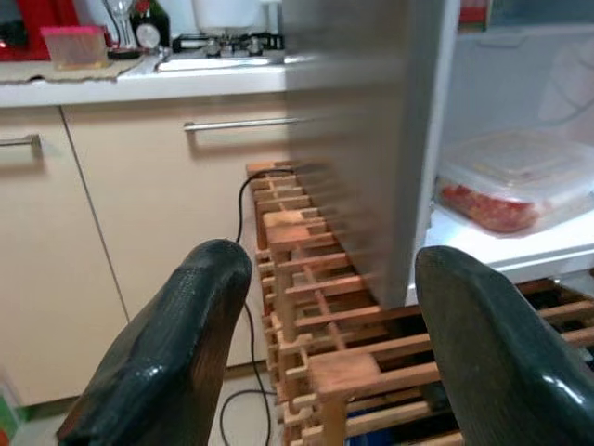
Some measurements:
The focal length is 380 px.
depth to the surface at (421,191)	30.0cm.
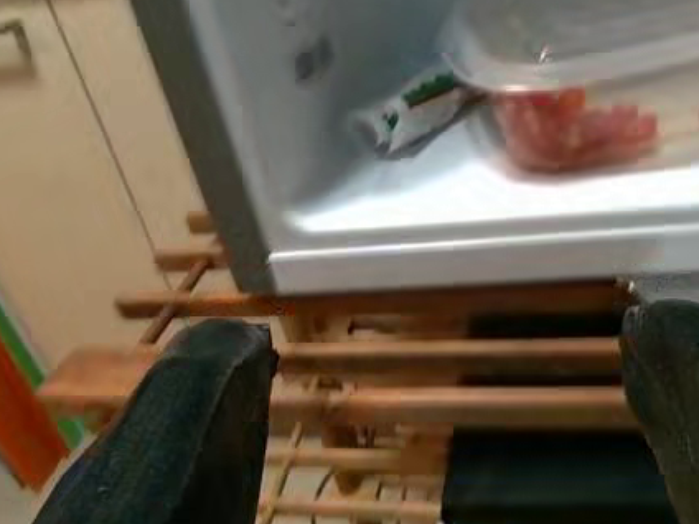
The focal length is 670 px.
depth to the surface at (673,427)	8.3cm.
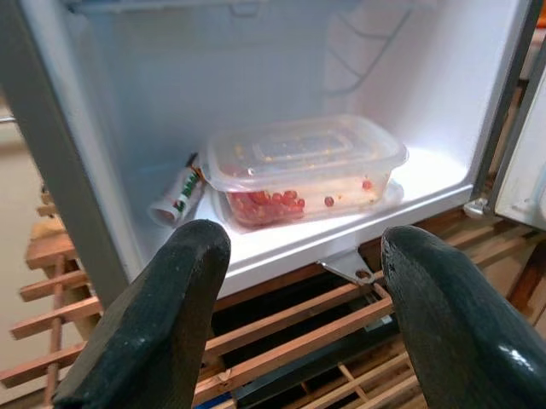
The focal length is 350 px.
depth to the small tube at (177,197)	34.3cm.
